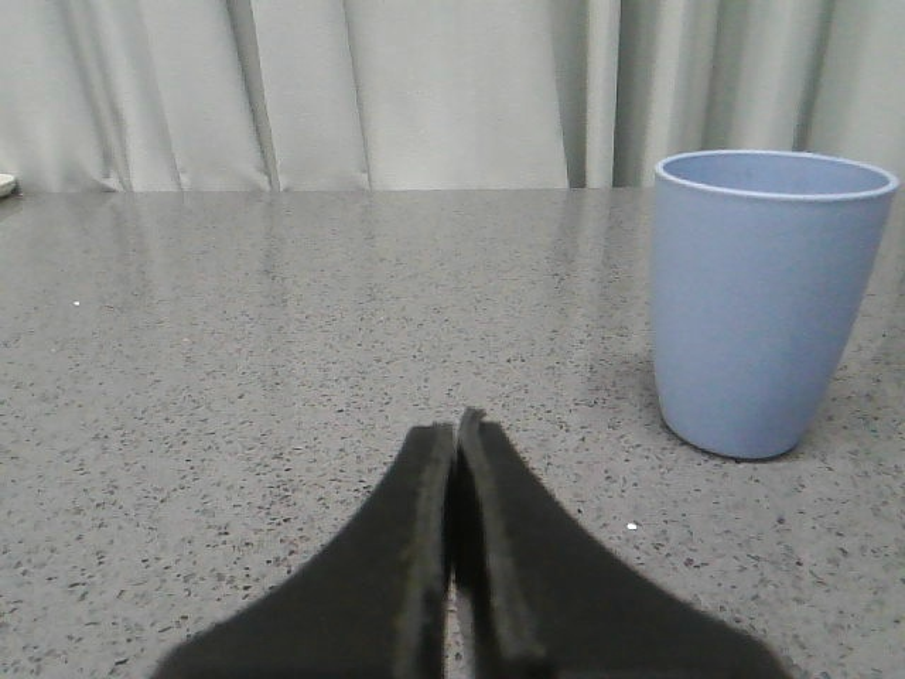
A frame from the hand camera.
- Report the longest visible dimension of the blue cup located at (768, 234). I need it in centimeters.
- Maybe 12.0 centimeters.
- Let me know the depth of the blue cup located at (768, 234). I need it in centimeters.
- 21.7 centimeters, roughly.
